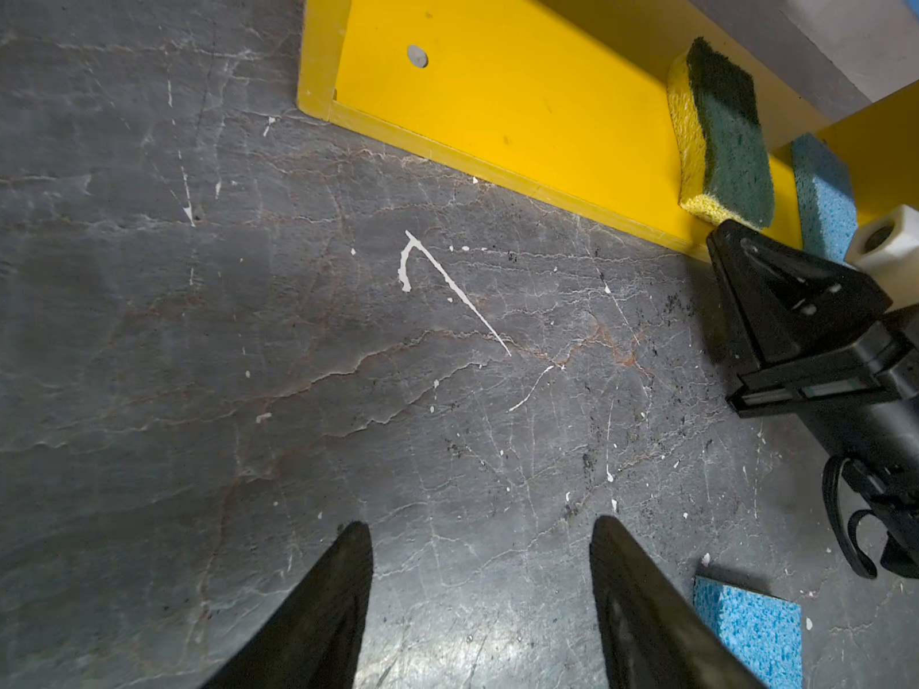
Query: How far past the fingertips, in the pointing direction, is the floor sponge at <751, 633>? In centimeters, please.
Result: Approximately 5.1 centimeters
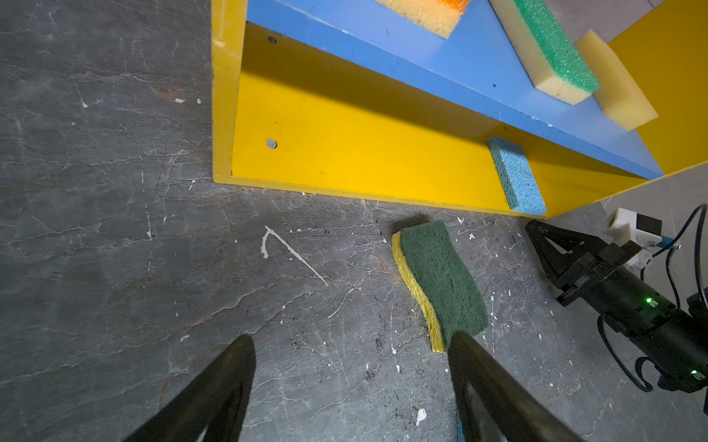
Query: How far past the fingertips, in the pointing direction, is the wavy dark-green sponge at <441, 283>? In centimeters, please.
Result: Approximately 12.2 centimeters
